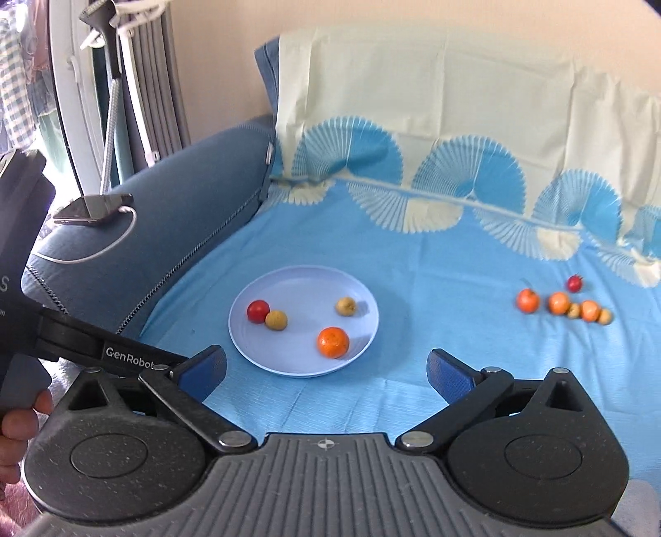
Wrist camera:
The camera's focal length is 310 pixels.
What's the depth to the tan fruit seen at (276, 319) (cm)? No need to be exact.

39 centimeters.

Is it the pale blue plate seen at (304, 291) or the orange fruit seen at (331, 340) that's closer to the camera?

The orange fruit.

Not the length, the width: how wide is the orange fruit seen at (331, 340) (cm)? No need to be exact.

4 centimeters.

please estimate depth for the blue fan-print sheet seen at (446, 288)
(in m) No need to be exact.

0.45 meters.

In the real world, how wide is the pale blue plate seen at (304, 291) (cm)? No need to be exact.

19 centimeters.

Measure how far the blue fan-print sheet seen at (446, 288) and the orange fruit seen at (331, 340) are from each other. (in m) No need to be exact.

0.21 meters.

